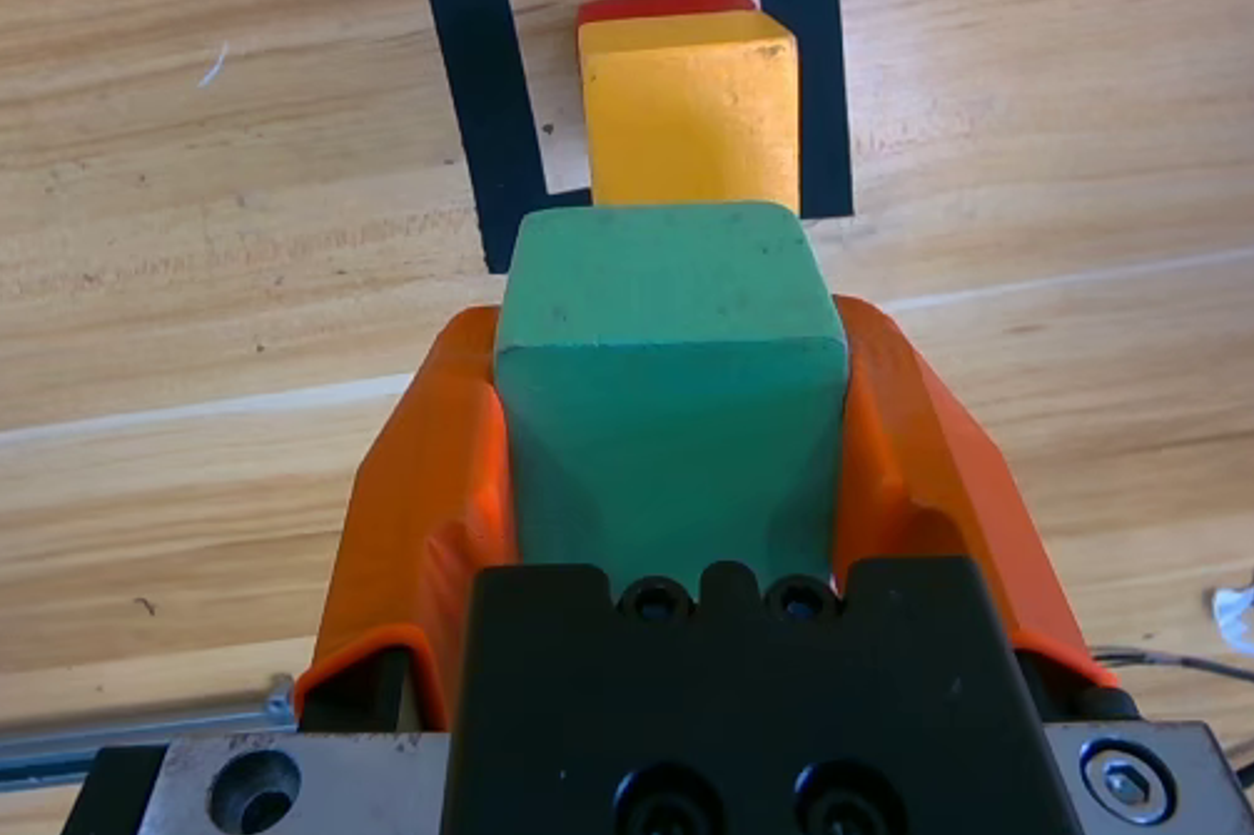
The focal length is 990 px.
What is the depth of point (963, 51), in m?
0.251
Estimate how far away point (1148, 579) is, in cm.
31.7
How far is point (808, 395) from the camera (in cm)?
11.6
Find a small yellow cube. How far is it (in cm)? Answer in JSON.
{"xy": [684, 113], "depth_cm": 17.6}
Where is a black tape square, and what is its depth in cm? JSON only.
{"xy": [459, 51], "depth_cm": 25.2}
